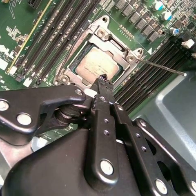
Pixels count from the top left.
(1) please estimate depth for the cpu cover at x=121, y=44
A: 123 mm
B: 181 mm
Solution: B: 181 mm
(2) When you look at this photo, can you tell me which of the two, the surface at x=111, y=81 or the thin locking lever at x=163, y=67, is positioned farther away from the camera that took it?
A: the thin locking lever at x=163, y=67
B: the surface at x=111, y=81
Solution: B: the surface at x=111, y=81
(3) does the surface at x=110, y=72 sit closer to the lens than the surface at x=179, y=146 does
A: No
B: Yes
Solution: A: No
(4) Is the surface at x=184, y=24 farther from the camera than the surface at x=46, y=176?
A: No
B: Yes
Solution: B: Yes
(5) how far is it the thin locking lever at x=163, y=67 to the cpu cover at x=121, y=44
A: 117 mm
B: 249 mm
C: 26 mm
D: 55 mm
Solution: D: 55 mm
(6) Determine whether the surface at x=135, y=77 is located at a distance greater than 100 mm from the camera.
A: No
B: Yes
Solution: B: Yes
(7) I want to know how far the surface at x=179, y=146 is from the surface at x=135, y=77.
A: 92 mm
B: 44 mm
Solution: A: 92 mm
